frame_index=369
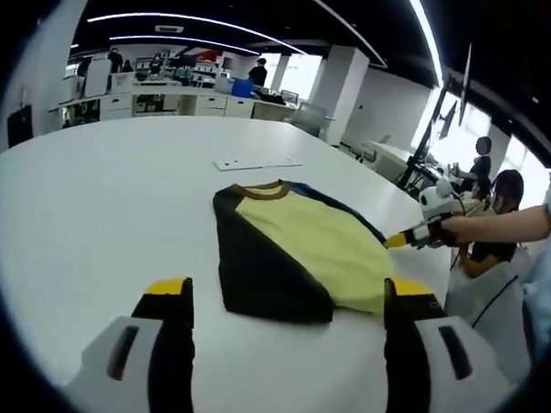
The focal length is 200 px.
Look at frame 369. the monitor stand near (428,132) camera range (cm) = 76.3
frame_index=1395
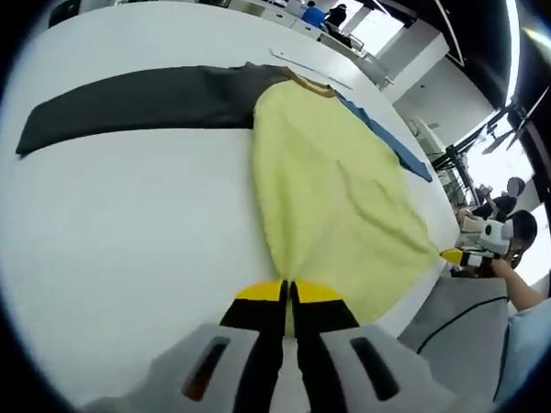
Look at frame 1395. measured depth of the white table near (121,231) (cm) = 10.3
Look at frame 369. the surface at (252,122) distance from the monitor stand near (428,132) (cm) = 99.6
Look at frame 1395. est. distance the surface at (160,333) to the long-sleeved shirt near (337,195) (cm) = 20.6
